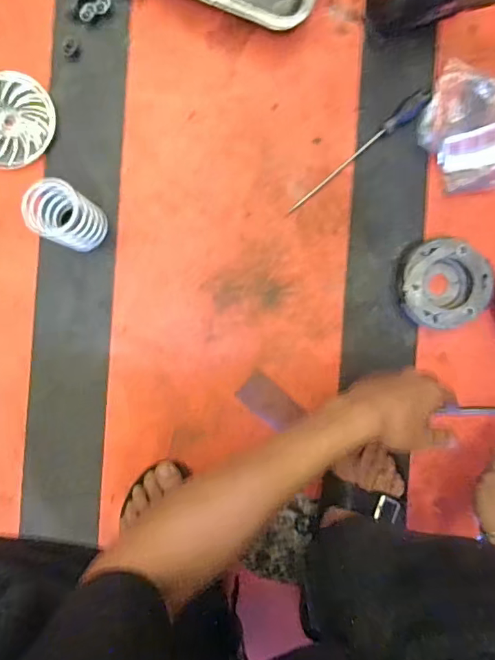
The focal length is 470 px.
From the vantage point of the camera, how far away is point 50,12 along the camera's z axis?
1.971ft

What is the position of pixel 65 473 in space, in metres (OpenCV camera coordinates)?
(-0.232, 0.183, 0.613)

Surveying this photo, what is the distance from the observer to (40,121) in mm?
597

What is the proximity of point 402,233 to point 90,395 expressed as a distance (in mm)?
470

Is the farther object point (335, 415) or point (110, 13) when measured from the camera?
point (110, 13)

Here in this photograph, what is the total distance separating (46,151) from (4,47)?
0.473ft

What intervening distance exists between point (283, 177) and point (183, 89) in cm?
17.3

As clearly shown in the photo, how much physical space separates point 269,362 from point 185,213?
0.226 meters

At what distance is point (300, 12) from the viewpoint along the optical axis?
1.838ft

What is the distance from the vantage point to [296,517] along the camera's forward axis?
66.7cm

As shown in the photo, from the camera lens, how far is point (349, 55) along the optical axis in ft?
2.030

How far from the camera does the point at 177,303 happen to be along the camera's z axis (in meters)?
0.624

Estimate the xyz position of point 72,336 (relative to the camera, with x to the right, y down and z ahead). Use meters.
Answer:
(-0.228, 0.008, 0.618)

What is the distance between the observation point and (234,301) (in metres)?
0.629

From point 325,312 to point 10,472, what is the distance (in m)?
0.466

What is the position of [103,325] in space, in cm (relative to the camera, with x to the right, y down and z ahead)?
(-19.2, -0.7, 63.0)

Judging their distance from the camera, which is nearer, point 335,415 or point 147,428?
point 335,415

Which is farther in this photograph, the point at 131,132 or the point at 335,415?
the point at 131,132

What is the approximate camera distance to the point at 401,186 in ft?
2.043

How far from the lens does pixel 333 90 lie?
61.8cm

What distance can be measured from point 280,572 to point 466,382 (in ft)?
1.185
